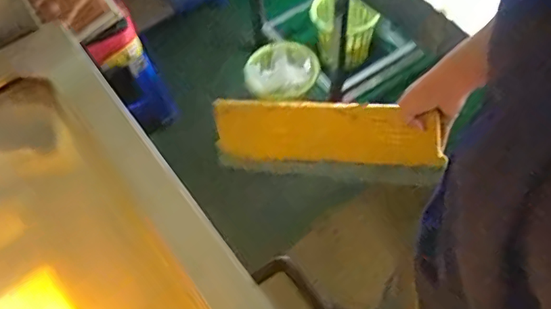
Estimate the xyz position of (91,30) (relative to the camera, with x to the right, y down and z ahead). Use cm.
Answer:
(-54.9, -37.0, 157.5)

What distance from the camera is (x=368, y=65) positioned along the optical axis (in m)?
1.961

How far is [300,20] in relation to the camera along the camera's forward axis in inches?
87.07

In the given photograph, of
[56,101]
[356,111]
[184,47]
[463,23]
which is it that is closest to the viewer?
[356,111]

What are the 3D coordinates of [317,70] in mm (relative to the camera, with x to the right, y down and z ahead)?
(144, -289, 1817)

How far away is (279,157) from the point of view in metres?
0.931

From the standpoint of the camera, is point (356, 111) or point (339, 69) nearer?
point (356, 111)

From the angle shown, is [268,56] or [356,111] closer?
[356,111]

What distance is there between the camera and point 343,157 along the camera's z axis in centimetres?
86.1

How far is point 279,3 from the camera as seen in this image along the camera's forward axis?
196.4 centimetres

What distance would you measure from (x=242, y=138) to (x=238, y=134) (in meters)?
0.011

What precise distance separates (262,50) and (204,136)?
0.403 metres

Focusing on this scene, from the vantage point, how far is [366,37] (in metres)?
1.980

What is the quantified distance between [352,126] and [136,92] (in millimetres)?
1221

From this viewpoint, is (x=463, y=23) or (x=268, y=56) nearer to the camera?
(x=463, y=23)

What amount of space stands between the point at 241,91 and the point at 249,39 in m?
0.218

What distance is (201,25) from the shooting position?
212.2 cm

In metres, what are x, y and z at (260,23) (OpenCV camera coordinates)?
(-0.061, -0.525, 2.129)

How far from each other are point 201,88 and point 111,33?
46.9cm

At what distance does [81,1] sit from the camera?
159.2 centimetres

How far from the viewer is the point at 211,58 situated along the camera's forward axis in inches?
80.34

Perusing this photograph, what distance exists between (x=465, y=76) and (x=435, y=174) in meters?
0.158

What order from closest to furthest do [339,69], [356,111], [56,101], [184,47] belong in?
[356,111]
[56,101]
[339,69]
[184,47]
